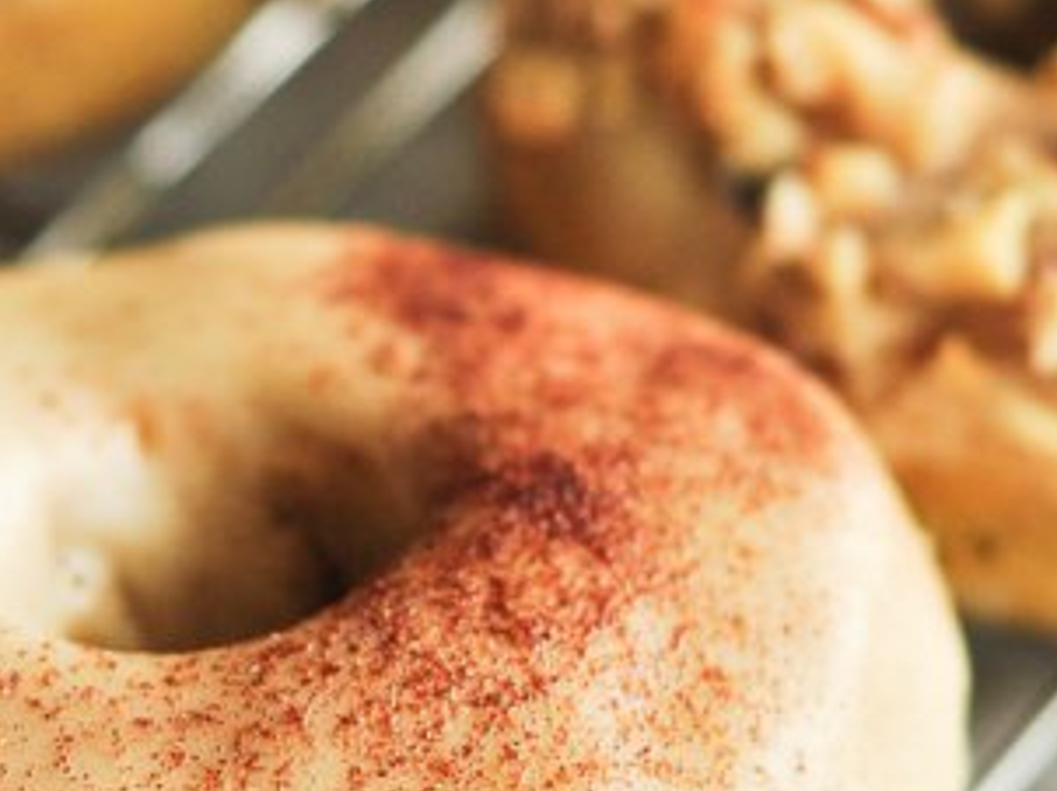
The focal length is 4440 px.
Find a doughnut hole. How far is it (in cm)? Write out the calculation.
Position in the image: (215, 530)
Endpoints: (50, 554), (428, 495)
Span in the image = √((428 - 50)² + (554 - 495)²) = 383 px
Actual span ≈ 2.2 cm
Depth = focal length · actual span / span in the image = 4440 · 2.2 / 383 = 25.5 cm
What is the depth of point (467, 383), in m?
0.258
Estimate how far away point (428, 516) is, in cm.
25.3
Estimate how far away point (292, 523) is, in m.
0.262
